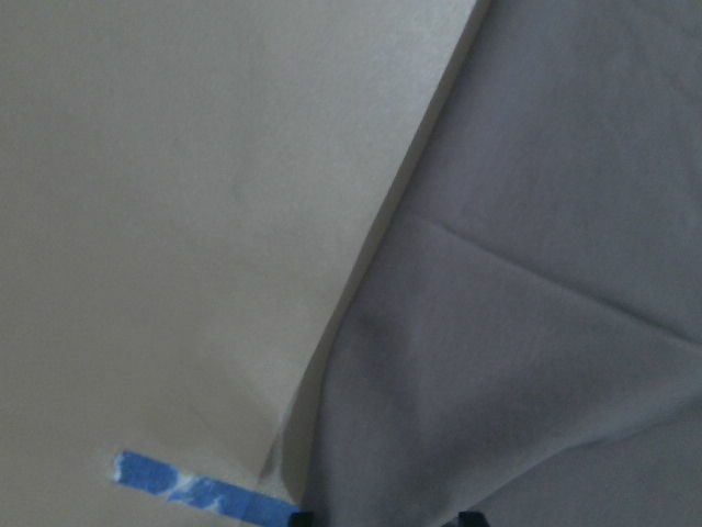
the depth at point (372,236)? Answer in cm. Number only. 18.6
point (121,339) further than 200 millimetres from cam no
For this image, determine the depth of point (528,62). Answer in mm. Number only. 202
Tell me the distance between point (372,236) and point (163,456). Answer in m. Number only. 0.102
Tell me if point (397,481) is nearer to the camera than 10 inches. yes
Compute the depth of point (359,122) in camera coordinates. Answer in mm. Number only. 179
